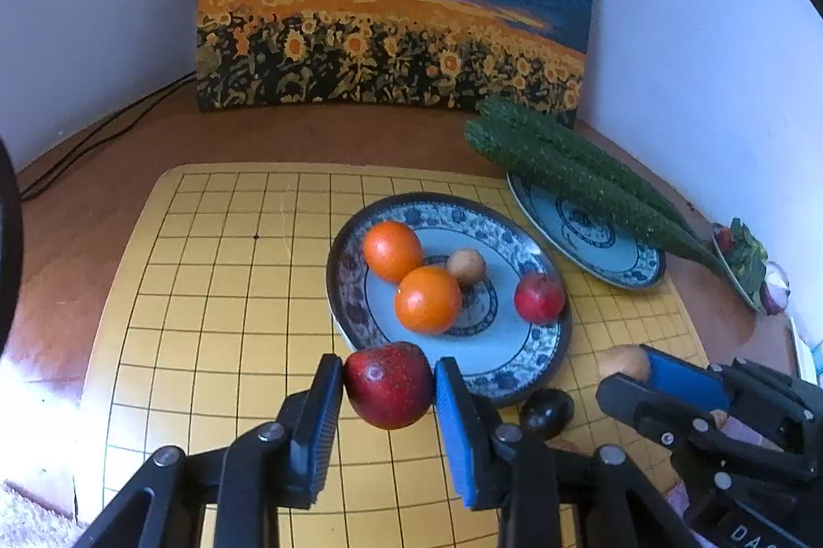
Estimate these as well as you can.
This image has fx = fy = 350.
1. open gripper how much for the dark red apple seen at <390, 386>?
Approx. 1.1 inches
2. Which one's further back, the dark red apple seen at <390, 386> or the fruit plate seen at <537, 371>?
The fruit plate
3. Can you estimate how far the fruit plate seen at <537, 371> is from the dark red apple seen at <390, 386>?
Approx. 4.1 inches
